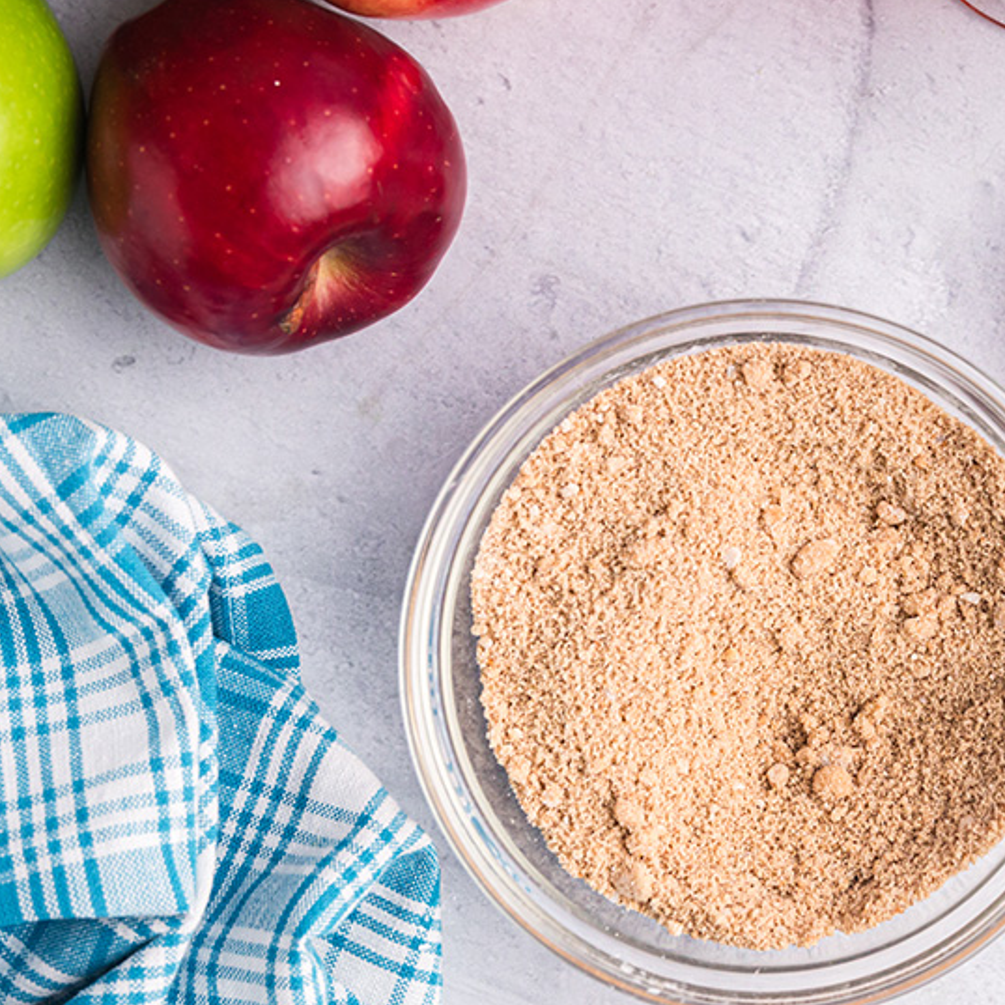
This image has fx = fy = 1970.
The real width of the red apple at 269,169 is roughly 2.9 in.
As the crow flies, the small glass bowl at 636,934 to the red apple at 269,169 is 6.6 in.
